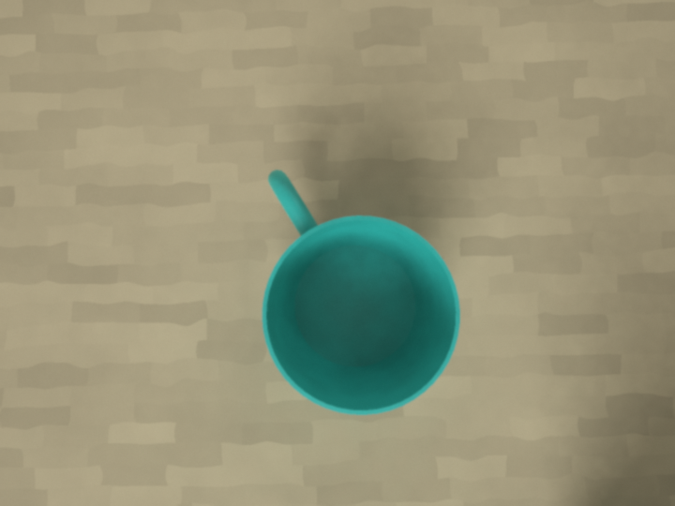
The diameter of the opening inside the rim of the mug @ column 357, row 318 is 0.084 meters.
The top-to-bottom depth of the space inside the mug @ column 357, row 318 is 0.080 meters.
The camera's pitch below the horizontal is 87 degrees.
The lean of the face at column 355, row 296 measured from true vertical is 90 degrees.
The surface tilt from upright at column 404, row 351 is 9 degrees.
